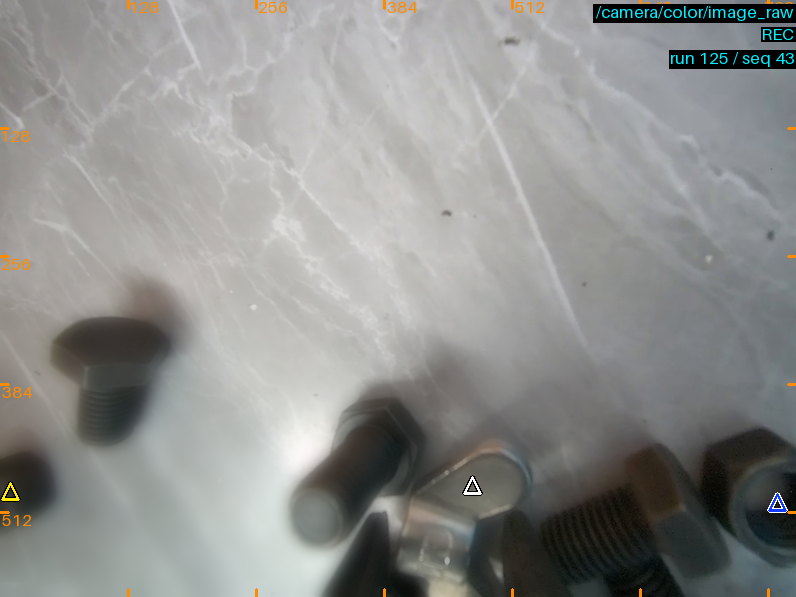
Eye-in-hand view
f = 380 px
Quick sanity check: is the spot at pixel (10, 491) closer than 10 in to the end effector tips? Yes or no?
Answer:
Yes
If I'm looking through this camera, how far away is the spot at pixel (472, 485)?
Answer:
Approximately 3.5 in
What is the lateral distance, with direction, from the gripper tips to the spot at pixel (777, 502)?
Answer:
Right 2.8 in
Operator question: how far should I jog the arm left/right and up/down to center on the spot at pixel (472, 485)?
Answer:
Right 0.3 in and up 0.6 in
